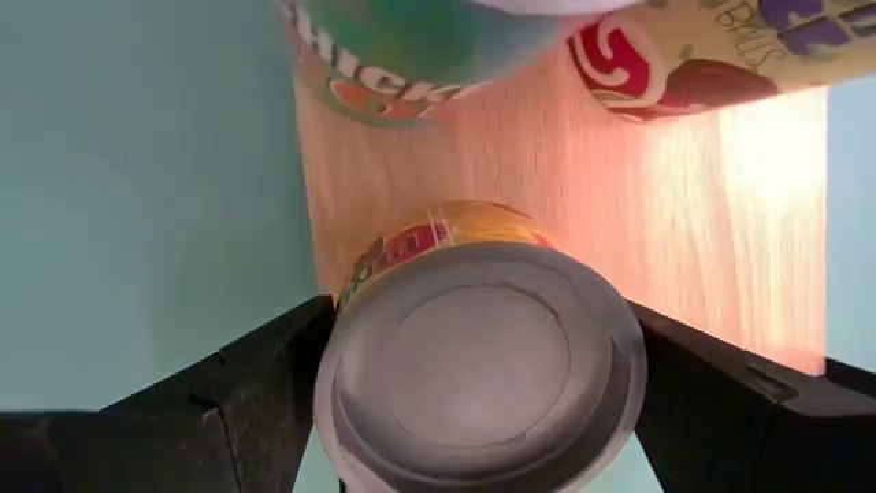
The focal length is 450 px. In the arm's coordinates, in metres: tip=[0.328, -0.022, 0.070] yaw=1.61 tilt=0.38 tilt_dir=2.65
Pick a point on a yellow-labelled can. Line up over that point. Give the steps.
Yellow-labelled can: pixel (478, 370)
Spot straight below the gripper: (480, 322)
Gap right in the picture ≈ -0.005 m
Gap up in the picture ≈ -0.008 m
Picture right, in the arm's axes = (cos(yaw), sin(yaw)) = (cos(1.61), sin(1.61)) = (-0.039, 0.999)
Picture up, in the arm's axes = (-sin(yaw), cos(yaw)) = (-0.999, -0.039)
Move = gap right * picture right + gap up * picture up = -0.005 * (-0.039, 0.999) + (-0.008) * (-0.999, -0.039) = (0.008, -0.005) m
Target = tip + move = (0.328, -0.022) + (0.008, -0.005) = (0.336, -0.027) m
Length of the move = sqrt(0.008^2 + (-0.005)^2) = 0.009 m
Lined up to begin with (within 0.02 m)? 0.009 < 0.02, so yes
